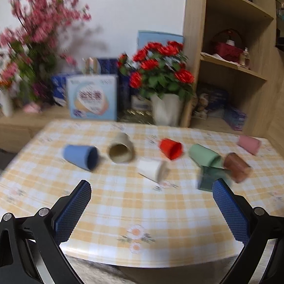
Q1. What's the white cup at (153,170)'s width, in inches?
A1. 2 in.

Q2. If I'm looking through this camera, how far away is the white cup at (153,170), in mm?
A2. 384 mm.

